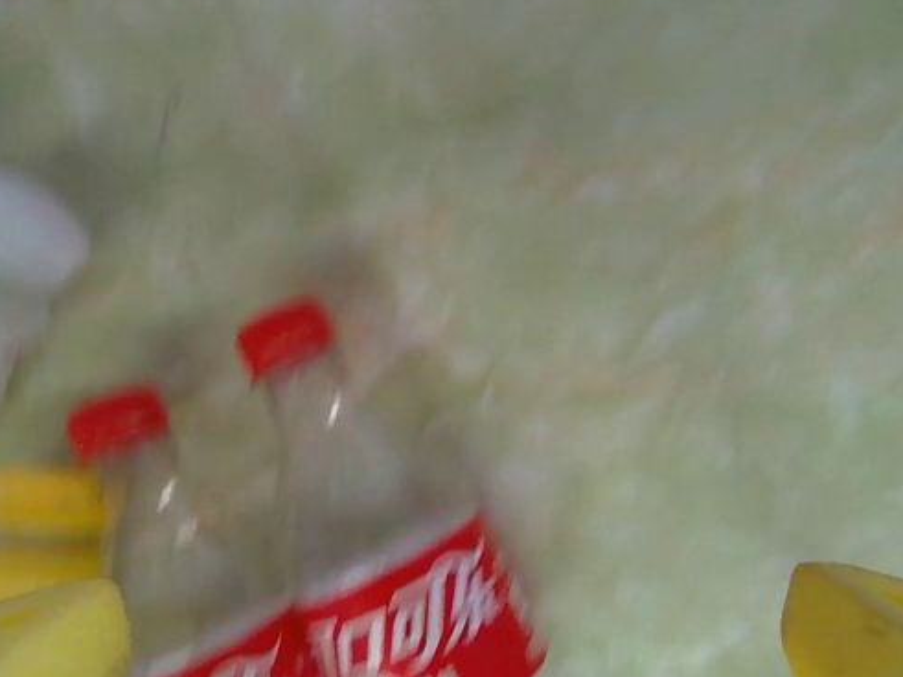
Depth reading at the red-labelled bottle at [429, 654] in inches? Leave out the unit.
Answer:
7
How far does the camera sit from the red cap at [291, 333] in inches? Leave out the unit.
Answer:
9
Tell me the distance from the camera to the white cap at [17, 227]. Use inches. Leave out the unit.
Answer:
9
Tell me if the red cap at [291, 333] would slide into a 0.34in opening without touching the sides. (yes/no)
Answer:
No
